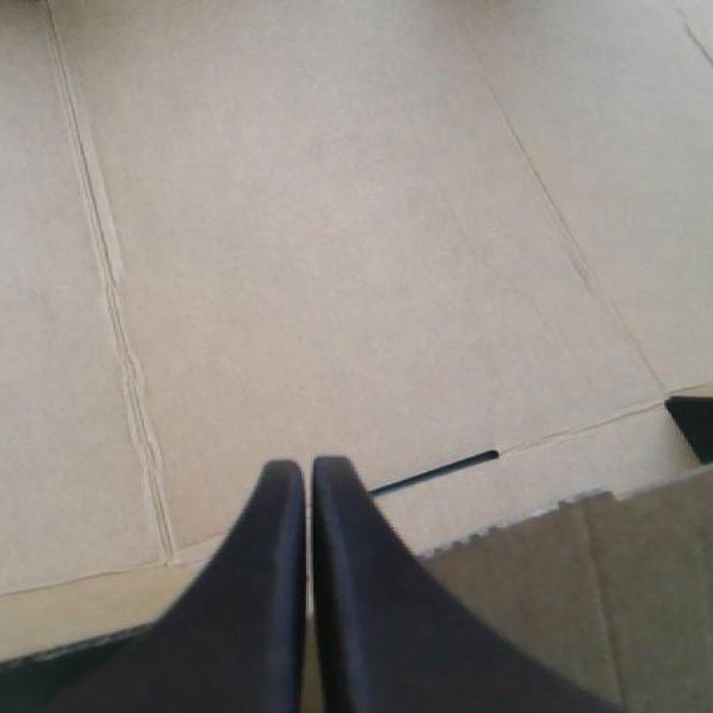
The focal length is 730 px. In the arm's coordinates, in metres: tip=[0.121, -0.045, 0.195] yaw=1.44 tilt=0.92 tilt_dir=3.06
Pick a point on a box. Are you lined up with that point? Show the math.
Box: at (321, 225)
Spot straight below the gripper: (337, 642)
Error right in the image ≈ 0.002 m
Error up in the image ≈ 0.168 m
Image right, in the arm's axes = (cos(yaw), sin(yaw)) = (cos(1.44), sin(1.44)) = (0.130, 0.991)
Image up, in the arm's axes = (-sin(yaw), cos(yaw)) = (-0.991, 0.130)
Move = error right × image right + error up × image up = 0.002 × (0.130, 0.991) + 0.168 × (-0.991, 0.130) = (-0.166, 0.024) m
Goal = tip + move = (0.121, -0.045) + (-0.166, 0.024) = (-0.045, -0.021) m
Distance to move = √((-0.166)² + 0.024²) = 0.168 m
Lined up (within 0.02 m)? 0.168 ≥ 0.02, so no
